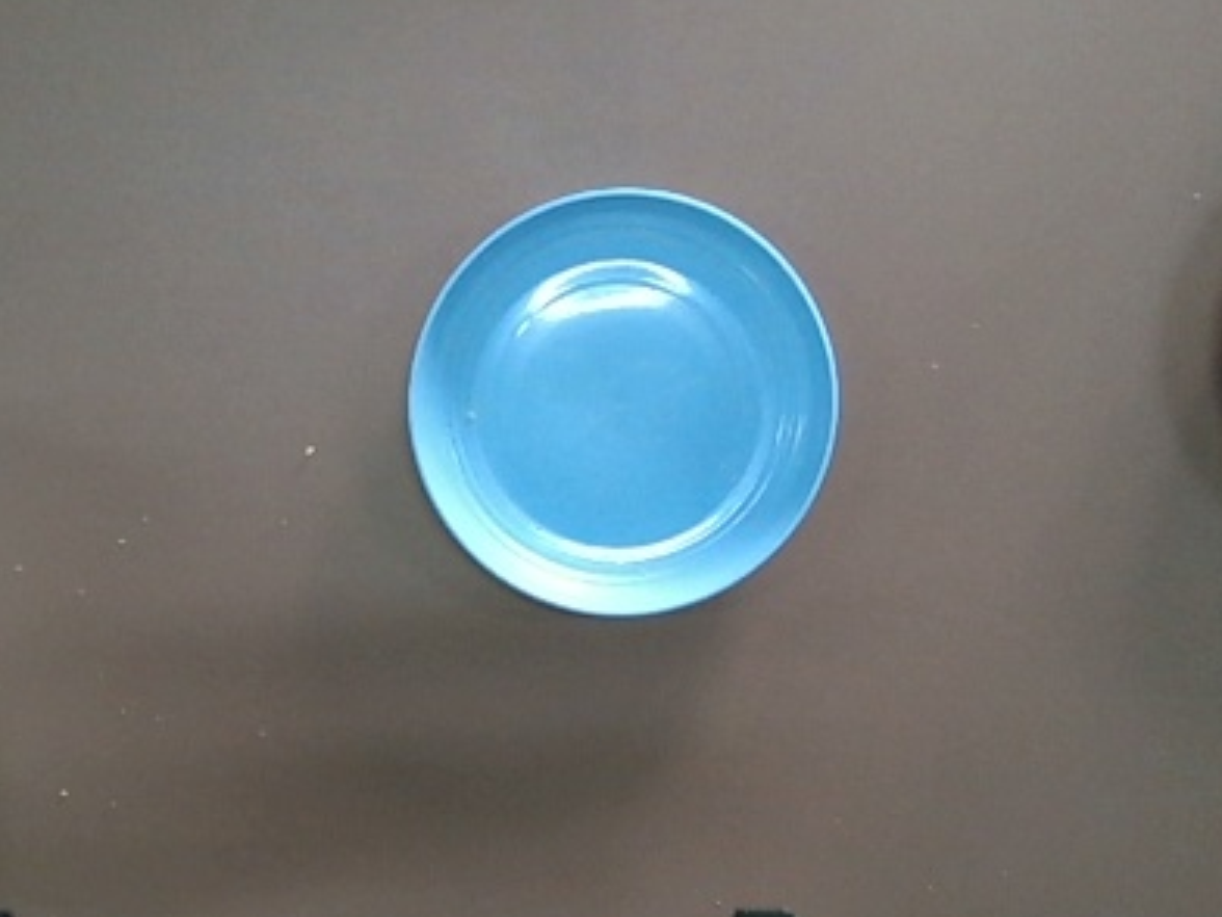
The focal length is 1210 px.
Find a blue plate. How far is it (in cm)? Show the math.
Location: (621, 372)
Edge pixels: (409, 402), (837, 402)
Apparent size = 837 - 409 = 428 px
Real size ≈ 19.8 cm
Depth = focal length × real size / apparent size = 1210 × 19.8 / 428 = 56.0 cm
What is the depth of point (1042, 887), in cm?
60.6
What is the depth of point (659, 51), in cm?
56.8
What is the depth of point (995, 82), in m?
0.57
